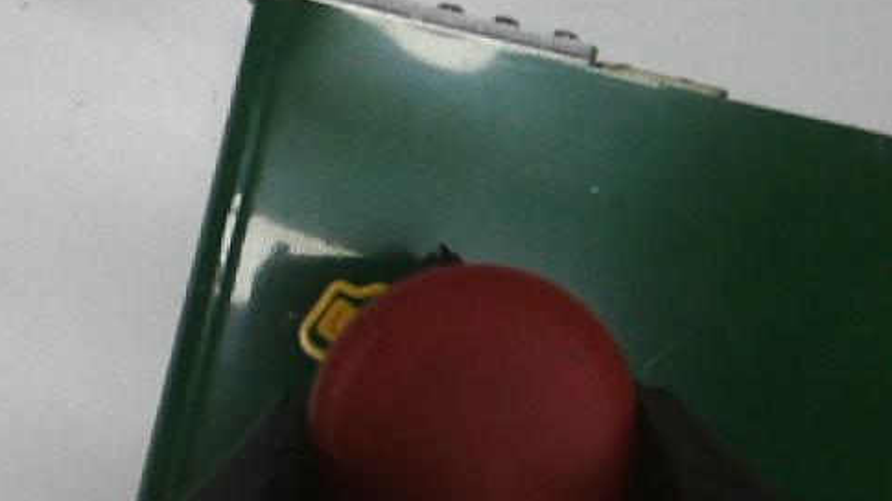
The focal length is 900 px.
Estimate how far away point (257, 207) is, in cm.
20.1
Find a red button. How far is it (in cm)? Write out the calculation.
Pixel: (472, 400)
Edge pixels: (323, 470), (633, 392)
Apparent span = √((633 - 323)² + (470 - 392)²) = 320 px
True span ≈ 3.9 cm
Distance = focal length × true span / apparent span = 900 × 3.9 / 320 = 11.0 cm
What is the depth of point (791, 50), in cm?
29.1
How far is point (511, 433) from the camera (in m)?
0.10
